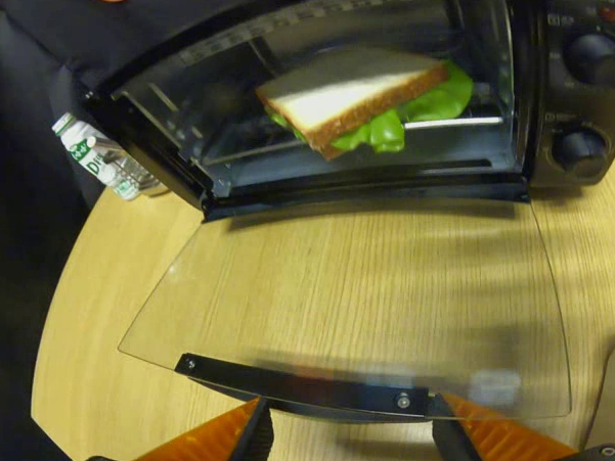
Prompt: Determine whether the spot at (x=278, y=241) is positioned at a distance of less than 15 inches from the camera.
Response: yes

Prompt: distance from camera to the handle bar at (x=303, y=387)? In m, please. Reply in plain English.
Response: The depth of the handle bar at (x=303, y=387) is 0.14 metres.

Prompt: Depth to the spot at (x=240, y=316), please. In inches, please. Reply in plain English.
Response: The camera is separated from the spot at (x=240, y=316) by 10 inches.

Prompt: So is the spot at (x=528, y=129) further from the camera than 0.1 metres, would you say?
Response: yes

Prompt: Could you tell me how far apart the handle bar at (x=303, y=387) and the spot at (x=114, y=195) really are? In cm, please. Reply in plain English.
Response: In the real scene, the handle bar at (x=303, y=387) and the spot at (x=114, y=195) are separated by 54 centimetres, point to point.

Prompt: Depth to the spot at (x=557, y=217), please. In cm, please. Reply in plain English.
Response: From the lens, the spot at (x=557, y=217) is about 19 centimetres away.

